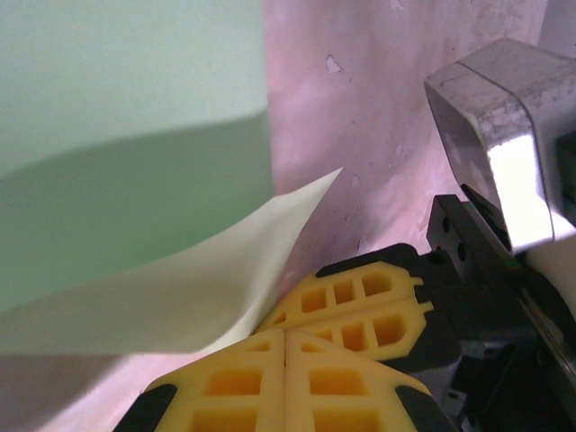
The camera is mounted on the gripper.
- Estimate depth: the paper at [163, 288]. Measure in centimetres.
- Roughly 9.5 centimetres.
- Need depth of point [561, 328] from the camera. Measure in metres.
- Roughly 0.098 metres.
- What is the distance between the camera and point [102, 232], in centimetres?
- Roughly 7.9 centimetres.
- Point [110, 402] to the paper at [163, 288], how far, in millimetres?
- Roughly 33 millimetres.
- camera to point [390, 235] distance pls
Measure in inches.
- Roughly 8.6 inches.
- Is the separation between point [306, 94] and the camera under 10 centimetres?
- No.
